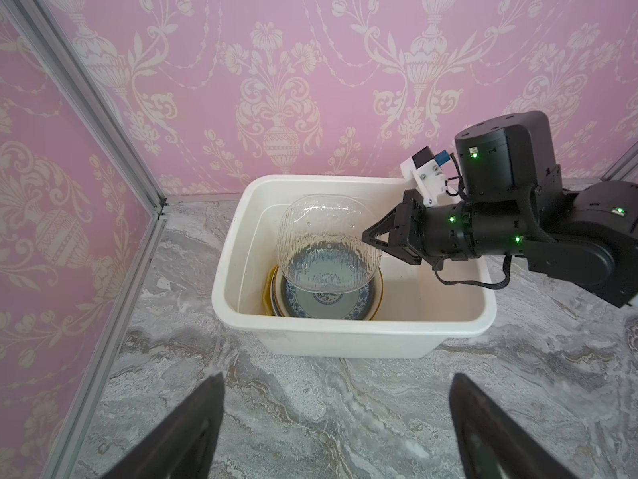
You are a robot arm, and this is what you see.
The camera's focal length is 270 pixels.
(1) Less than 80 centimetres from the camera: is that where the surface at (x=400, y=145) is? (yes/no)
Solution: Yes.
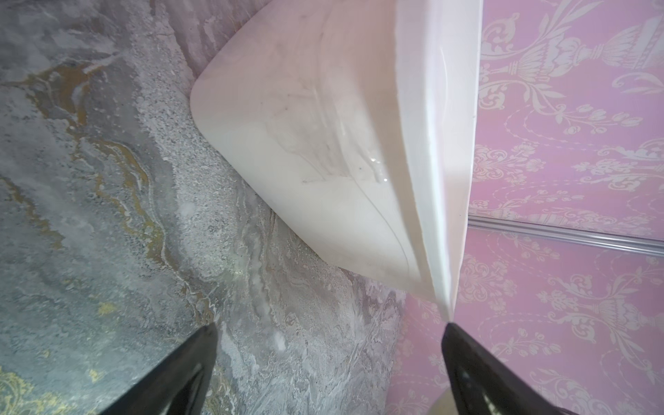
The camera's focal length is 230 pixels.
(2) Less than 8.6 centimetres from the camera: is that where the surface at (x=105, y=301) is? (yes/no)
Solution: No.
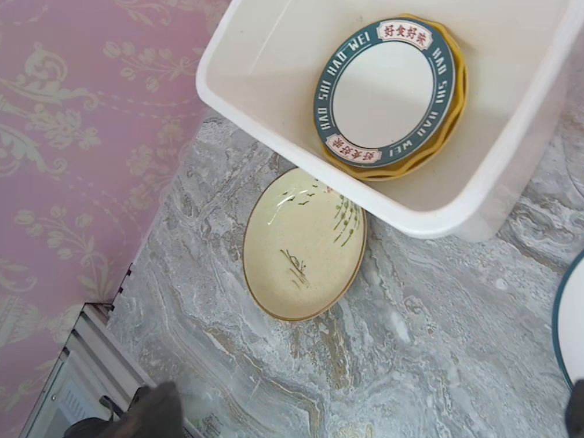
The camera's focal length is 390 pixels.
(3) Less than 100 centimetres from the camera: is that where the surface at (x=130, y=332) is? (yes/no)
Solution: Yes.
